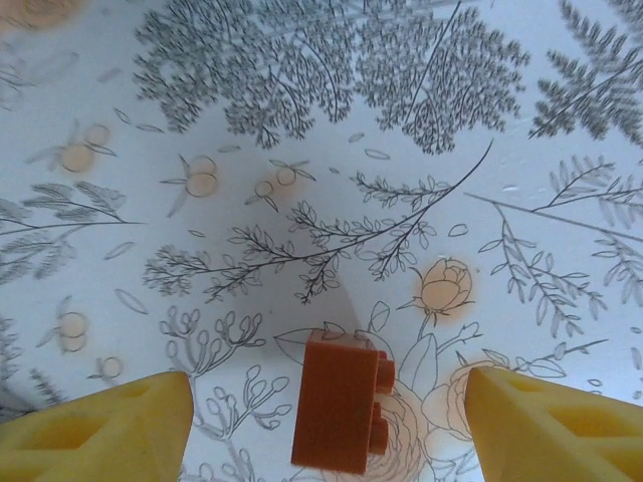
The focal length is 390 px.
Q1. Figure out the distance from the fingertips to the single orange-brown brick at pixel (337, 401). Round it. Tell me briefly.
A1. Measured from the fingertips, the single orange-brown brick at pixel (337, 401) is 0.01 meters away.

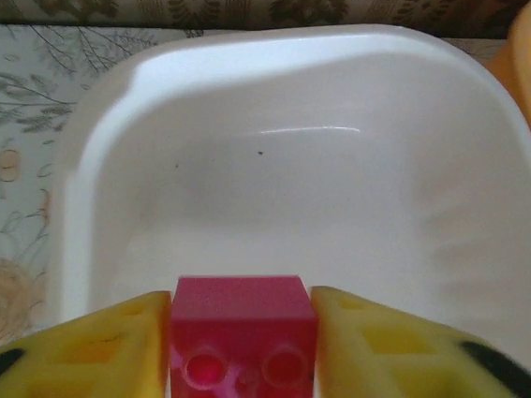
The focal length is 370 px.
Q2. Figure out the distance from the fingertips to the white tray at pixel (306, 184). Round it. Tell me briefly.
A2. Measured from the fingertips, the white tray at pixel (306, 184) is 0.10 meters away.

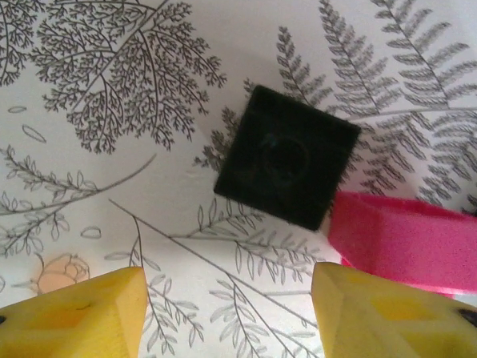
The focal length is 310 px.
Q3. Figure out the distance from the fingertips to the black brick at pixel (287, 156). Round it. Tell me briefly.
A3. Measured from the fingertips, the black brick at pixel (287, 156) is 0.04 meters away.

